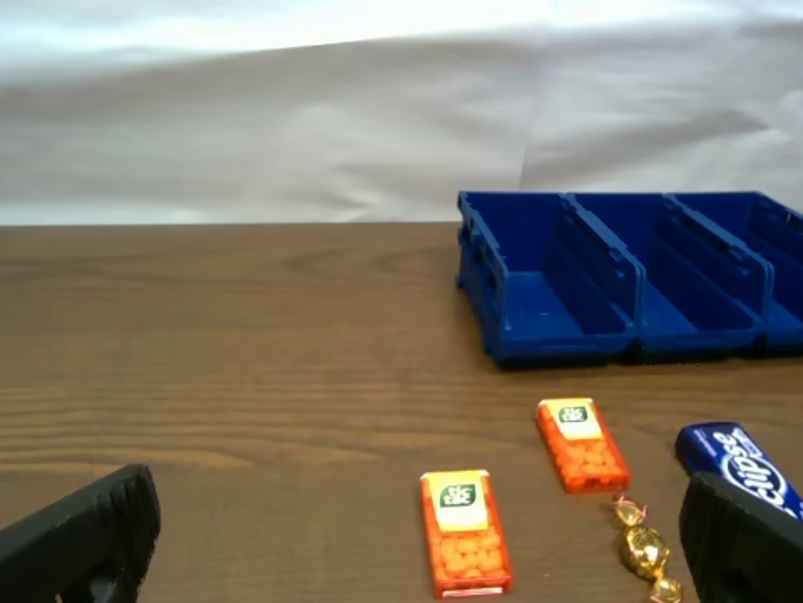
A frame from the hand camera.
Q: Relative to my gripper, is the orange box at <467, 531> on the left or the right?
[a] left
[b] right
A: b
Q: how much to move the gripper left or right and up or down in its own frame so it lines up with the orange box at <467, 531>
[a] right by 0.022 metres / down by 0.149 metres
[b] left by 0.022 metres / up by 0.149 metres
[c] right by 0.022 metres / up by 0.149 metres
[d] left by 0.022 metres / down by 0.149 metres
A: a
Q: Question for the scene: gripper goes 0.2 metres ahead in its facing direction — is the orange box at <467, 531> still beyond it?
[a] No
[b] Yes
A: a
